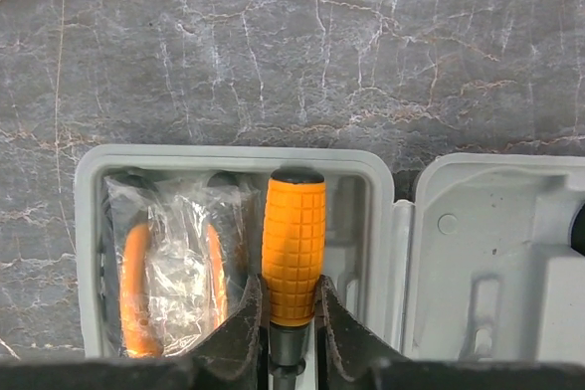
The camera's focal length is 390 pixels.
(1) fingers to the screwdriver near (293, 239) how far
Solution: Approximately 26 millimeters
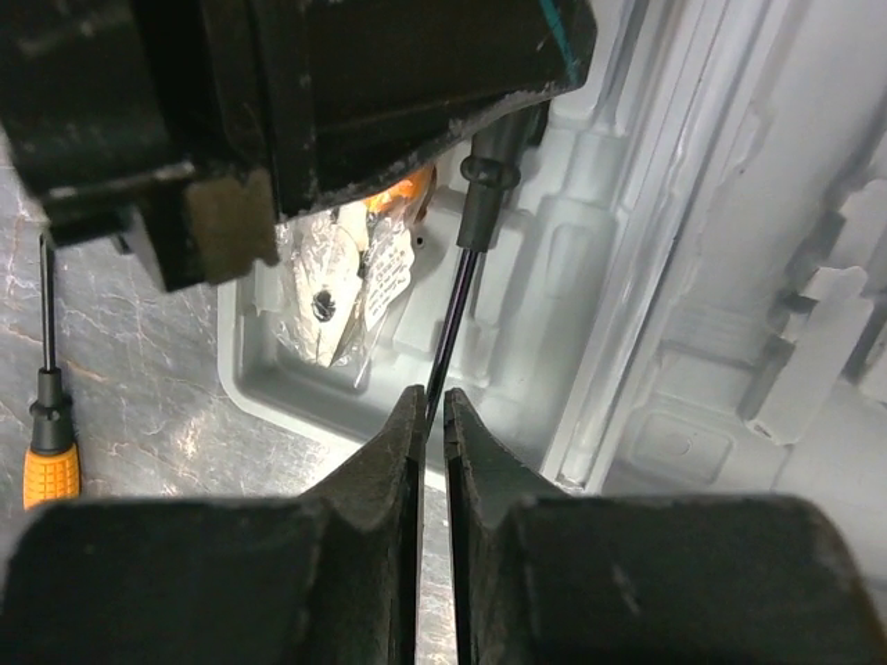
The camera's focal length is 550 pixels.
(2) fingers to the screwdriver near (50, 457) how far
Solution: Approximately 216 millimeters
